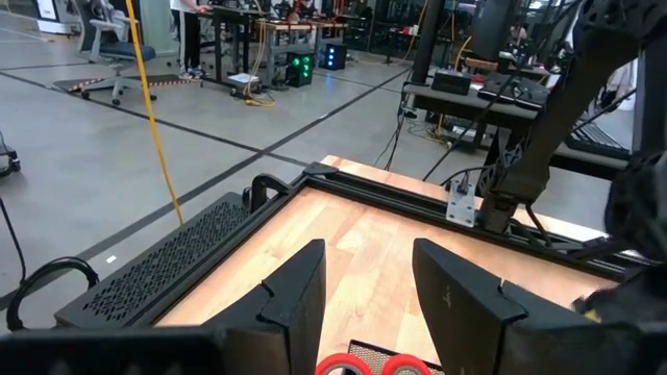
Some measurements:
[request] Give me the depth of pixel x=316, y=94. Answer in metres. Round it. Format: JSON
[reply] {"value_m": 4.8}
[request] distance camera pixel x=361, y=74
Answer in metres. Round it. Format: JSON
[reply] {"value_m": 5.9}
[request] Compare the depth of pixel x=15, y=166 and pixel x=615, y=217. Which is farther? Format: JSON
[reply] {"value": "pixel x=15, y=166"}
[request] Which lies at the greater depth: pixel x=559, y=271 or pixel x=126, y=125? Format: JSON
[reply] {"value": "pixel x=126, y=125"}
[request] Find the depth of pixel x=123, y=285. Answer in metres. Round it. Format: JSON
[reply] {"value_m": 0.7}
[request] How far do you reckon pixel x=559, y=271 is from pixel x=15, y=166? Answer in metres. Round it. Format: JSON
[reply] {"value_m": 2.9}
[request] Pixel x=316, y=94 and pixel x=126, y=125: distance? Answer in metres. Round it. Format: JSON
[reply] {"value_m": 2.5}
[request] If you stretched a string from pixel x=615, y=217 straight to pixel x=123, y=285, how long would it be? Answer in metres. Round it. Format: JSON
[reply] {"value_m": 0.8}
